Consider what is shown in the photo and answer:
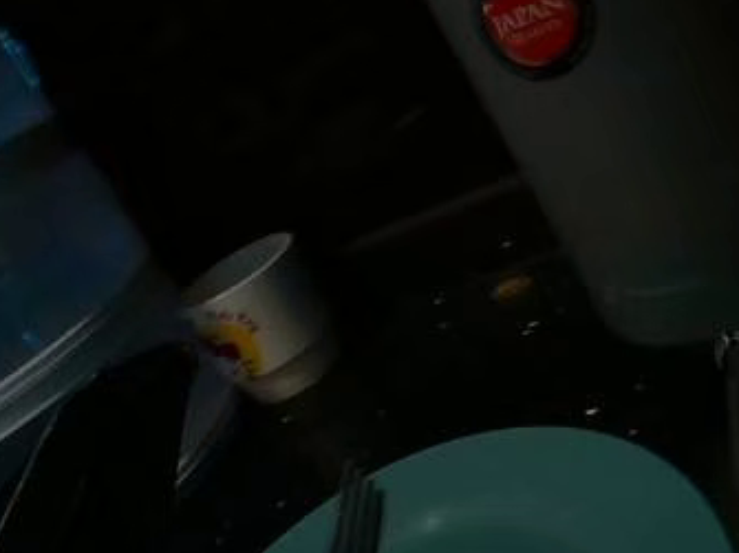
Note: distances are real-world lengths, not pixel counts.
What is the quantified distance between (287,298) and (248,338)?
0.110ft

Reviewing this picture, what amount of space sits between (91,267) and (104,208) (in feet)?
0.15

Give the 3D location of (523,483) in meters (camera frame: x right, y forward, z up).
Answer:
(0.059, 0.343, -0.079)

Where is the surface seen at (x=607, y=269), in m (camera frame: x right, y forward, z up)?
(0.104, 0.386, 0.004)

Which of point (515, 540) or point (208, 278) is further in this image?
point (208, 278)

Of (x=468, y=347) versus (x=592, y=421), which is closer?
(x=592, y=421)

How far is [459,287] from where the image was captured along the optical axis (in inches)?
22.11

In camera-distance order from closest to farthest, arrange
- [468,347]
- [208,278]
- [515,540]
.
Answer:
[515,540] < [468,347] < [208,278]

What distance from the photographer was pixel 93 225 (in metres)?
0.54

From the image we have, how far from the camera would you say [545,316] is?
477 mm

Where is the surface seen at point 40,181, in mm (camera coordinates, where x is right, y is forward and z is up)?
(-185, 502, 54)

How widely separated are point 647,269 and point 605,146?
59mm

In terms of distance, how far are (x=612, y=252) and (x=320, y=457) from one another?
0.633ft

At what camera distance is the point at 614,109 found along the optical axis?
13.28 inches

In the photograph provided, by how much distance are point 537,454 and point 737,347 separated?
24.8 centimetres

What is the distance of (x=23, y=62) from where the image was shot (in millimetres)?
542

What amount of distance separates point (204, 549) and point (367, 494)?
0.12 m

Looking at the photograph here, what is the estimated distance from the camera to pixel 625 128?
34.1 cm

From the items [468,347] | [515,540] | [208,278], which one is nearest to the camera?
[515,540]

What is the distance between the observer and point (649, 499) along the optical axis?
29.0 centimetres

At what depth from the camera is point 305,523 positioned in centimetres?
39.1

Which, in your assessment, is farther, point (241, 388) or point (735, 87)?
point (241, 388)

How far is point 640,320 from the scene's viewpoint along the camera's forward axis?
0.39 m
